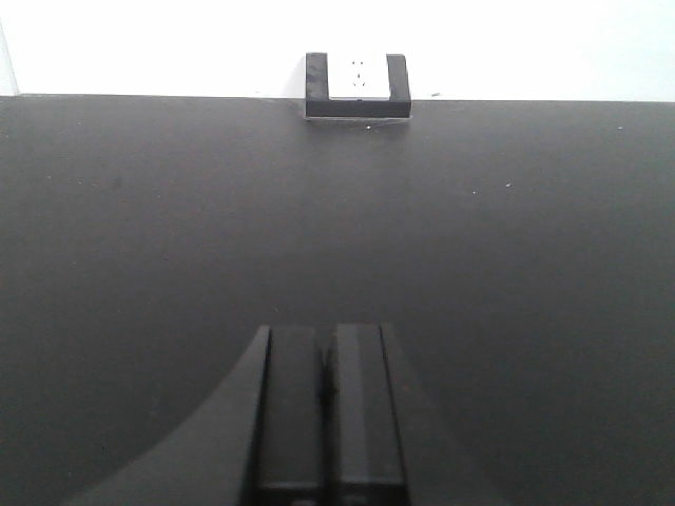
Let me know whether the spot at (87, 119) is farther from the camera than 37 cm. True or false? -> True.
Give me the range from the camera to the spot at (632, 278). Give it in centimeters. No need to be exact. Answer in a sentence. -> From the lens, the spot at (632, 278) is about 41 cm away.
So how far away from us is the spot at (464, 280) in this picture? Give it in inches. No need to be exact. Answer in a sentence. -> The spot at (464, 280) appears at a camera distance of 16 in.
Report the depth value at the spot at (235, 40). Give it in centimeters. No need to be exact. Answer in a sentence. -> From where the picture was taken, the spot at (235, 40) is about 75 cm away.
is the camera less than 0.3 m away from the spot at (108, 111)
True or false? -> False.
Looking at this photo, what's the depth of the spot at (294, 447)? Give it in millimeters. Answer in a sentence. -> The z-distance from the camera to the spot at (294, 447) is 78 mm.
